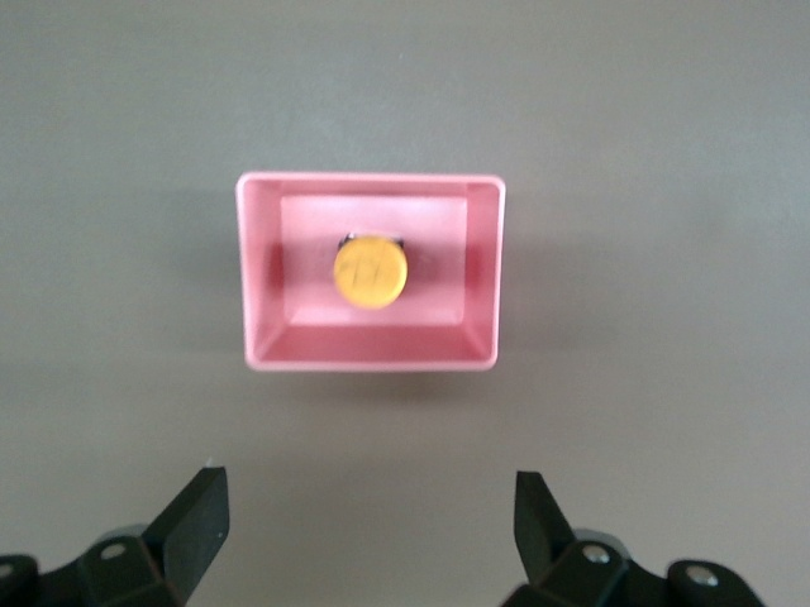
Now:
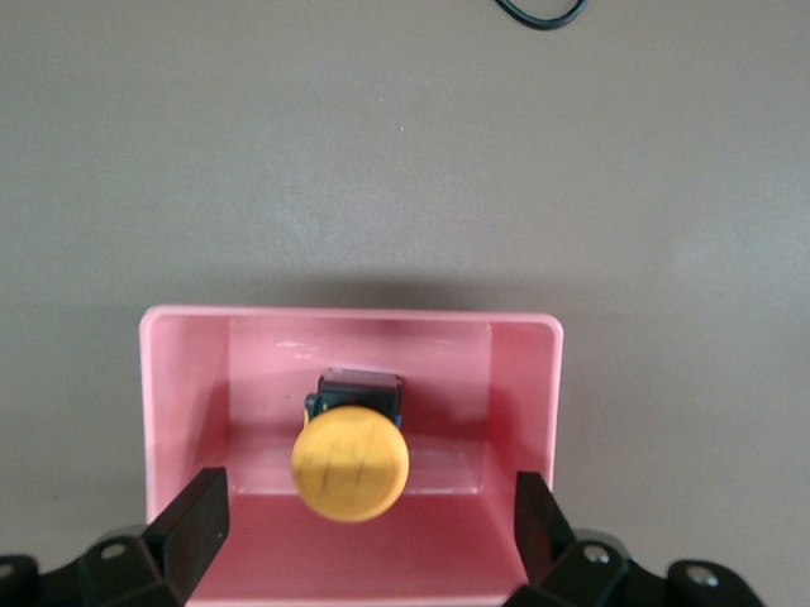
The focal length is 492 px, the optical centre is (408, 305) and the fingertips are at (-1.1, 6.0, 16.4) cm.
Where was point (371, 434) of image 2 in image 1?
[383, 249]
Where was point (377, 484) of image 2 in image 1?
[387, 282]
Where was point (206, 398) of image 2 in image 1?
[270, 251]
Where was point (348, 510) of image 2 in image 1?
[369, 298]
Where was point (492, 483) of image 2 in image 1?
[468, 315]
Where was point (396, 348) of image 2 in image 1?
[398, 216]
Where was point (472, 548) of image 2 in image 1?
[452, 347]
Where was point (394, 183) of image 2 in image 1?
[395, 97]
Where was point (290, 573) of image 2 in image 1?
[332, 356]
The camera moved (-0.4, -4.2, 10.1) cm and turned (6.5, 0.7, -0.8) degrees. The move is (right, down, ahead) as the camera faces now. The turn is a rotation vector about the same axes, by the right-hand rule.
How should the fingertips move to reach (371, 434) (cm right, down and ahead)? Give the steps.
Match in image 1: (383, 249)
Lens distortion: small
Corrected for the turn = (383, 249) rotated by (-6.5, -0.7, 0.8) degrees = (378, 305)
Disparity in y = 305 - 434 = -129 px
Pixels from centre = 305 - 305 = 0 px
Depth = (focal length * move down - pixels from centre * move ahead) / disparity = (492 * (-4.2) - 0 * 10.1) / (-129) = (-2066.4 - 0) / (-129) = -2066.4 / (-129) = 16.0 cm
Right of the camera = (x - centre x) * depth / focal length = (371 - 408) * 16.0 / 492 = -1.2 cm
Down from the camera = (y - centre y) * depth / focal length = (434 - 305) * 16.0 / 492 = 4.2 cm
From the fingertips = (right, down, depth) - fingertips = (-1.2, 4.2, 16.0) - (-1.1, 6.0, 16.4) = (-0.1, -1.8, -0.4) cm
If I closed now, would that point be between the fingertips? no
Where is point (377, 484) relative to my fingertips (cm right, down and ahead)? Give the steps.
Match in image 1: (387, 282)
Lens distortion: small
Corrected for the turn = (387, 282) rotated by (-6.5, -0.7, 0.8) degrees = (381, 338)
Disparity in y = 338 - 484 = -146 px
Pixels from centre = 338 - 305 = 33 px
Depth = (focal length * move down - pixels from centre * move ahead) / disparity = (492 * (-4.2) - 33 * 10.1) / (-146) = (-2066.4 - 333.3) / (-146) = -2399.7 / (-146) = 16.4 cm
Right of the camera = (x - centre x) * depth / focal length = (377 - 408) * 16.4 / 492 = -1.0 cm
Down from the camera = (y - centre y) * depth / focal length = (484 - 305) * 16.4 / 492 = 6.0 cm
From the fingertips = (right, down, depth) - fingertips = (-1.0, 6.0, 16.4) - (-1.1, 6.0, 16.4) = (0.1, 0.0, 0.0) cm
If I closed now, would that point be between the fingertips? yes
